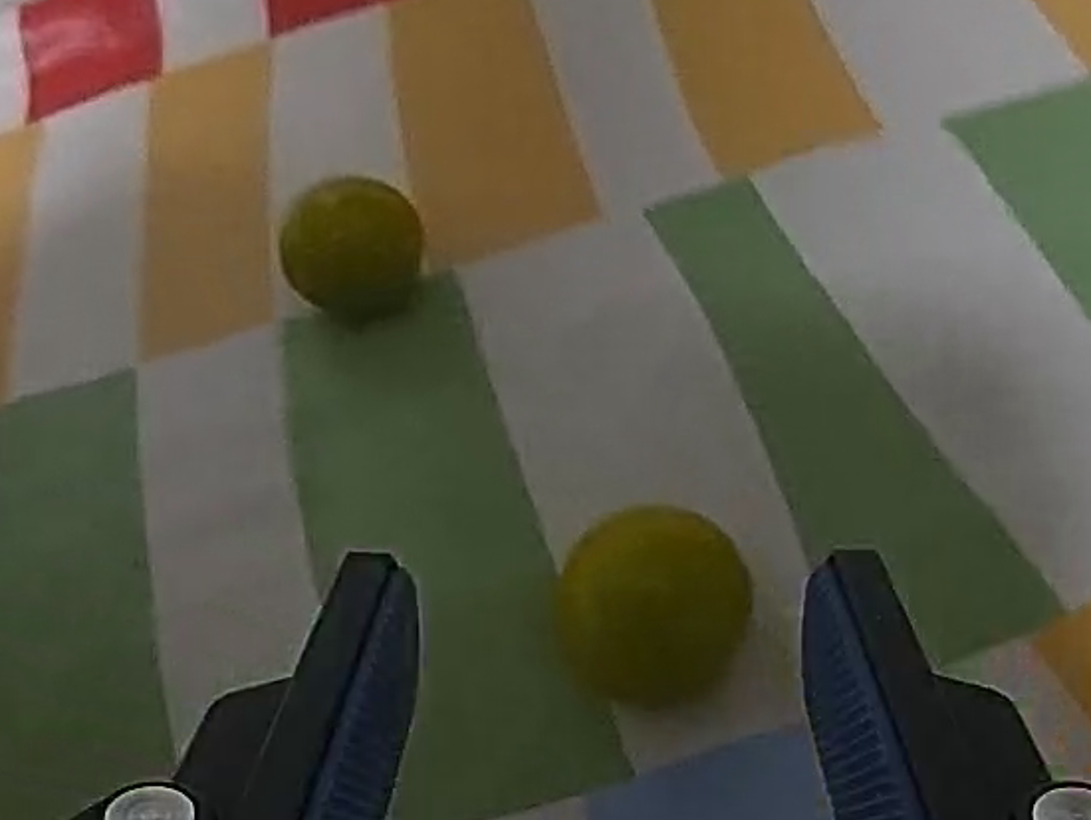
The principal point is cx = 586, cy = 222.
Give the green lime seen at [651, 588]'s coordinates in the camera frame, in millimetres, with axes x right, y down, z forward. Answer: (6, 46, 166)
